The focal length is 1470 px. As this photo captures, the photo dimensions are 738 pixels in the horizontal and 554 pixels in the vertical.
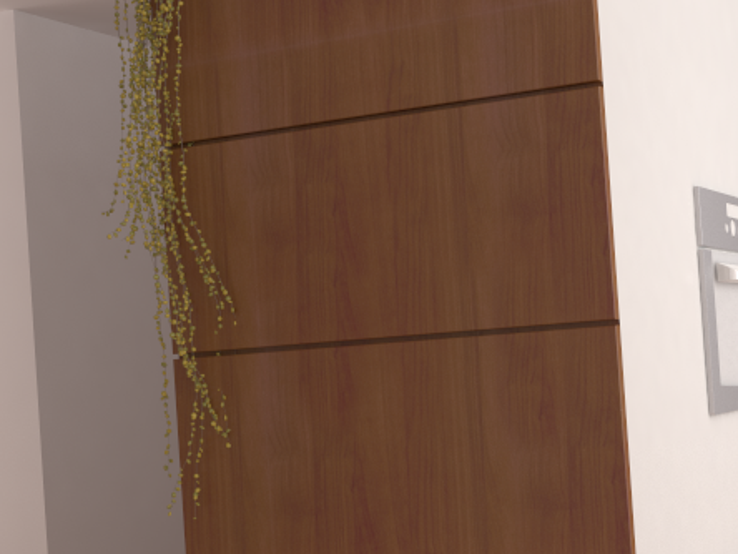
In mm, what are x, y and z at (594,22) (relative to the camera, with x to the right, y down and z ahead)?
(377, -425, 2458)

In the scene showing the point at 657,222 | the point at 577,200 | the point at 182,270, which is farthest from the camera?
the point at 182,270

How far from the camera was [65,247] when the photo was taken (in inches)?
215

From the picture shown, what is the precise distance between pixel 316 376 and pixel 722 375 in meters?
0.84

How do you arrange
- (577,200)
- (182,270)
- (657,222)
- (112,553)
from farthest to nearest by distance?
(112,553)
(182,270)
(657,222)
(577,200)

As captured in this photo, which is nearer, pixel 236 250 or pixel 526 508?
pixel 526 508

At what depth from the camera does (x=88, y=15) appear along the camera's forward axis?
548cm

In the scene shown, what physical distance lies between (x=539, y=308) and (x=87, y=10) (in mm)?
3340

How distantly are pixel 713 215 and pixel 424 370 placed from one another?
0.77m

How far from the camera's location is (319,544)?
269 centimetres

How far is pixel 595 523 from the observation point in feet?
7.99

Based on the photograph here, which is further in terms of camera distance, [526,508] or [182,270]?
[182,270]

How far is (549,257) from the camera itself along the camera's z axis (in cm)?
249

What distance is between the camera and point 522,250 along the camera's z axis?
8.24 ft

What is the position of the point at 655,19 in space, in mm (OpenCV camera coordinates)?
(540, -485, 2761)

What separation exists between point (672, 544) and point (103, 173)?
356 centimetres

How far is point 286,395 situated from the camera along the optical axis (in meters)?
2.74

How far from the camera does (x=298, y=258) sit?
8.95 feet

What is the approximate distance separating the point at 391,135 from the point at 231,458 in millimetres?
679

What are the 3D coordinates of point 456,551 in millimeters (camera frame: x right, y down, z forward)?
(152, 480, 2558)

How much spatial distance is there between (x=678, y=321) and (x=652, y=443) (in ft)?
0.98

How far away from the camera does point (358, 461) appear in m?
2.66

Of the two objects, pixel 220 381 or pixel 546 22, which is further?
pixel 220 381
